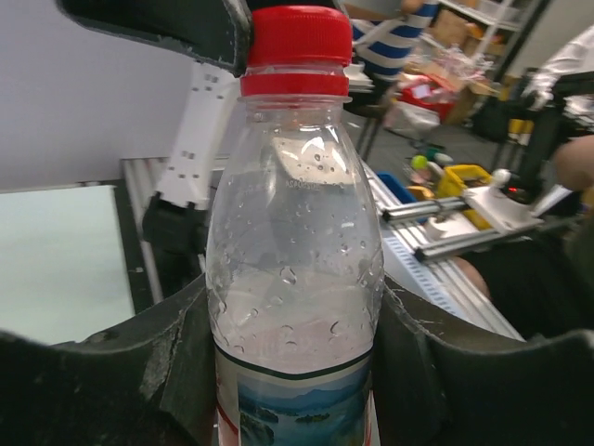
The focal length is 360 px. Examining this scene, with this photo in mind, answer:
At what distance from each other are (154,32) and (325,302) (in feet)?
0.284

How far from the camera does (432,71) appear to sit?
147.97 inches

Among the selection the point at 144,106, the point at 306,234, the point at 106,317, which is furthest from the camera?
the point at 144,106

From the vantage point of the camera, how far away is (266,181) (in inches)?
3.96

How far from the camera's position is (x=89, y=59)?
0.611 meters

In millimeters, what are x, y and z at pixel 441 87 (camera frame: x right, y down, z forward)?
(1357, -1326, 3465)

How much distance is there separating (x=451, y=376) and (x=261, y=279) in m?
0.054

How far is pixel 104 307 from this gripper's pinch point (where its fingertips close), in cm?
48.0

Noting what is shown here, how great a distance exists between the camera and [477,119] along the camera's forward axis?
375.6cm

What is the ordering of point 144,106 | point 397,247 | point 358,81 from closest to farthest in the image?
1. point 144,106
2. point 397,247
3. point 358,81

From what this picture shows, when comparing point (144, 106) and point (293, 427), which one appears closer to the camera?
point (293, 427)

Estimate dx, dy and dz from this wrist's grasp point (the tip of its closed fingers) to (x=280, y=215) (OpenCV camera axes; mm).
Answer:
(-3, -21, -51)

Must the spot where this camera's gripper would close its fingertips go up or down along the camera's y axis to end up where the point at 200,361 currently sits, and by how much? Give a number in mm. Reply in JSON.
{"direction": "down", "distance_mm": 20}

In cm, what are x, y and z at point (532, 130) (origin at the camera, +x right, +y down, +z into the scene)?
(54.1, -22.2, 83.7)

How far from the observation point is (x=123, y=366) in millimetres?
58

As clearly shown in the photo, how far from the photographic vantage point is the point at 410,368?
0.277ft

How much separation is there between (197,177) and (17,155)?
1.421ft

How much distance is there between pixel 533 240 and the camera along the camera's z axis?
94.2 cm

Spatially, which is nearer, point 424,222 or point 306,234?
point 306,234

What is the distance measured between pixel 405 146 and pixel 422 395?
3205 millimetres

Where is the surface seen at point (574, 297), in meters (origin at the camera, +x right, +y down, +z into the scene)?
(0.640, 0.168, 0.836)

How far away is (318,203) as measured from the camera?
0.325 ft

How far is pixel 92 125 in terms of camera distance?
686 mm

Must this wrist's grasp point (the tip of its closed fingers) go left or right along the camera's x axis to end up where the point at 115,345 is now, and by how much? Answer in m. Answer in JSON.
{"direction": "left", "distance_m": 0.033}

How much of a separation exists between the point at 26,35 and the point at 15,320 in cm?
42.8

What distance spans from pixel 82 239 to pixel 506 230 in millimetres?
893

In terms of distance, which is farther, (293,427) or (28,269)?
(28,269)
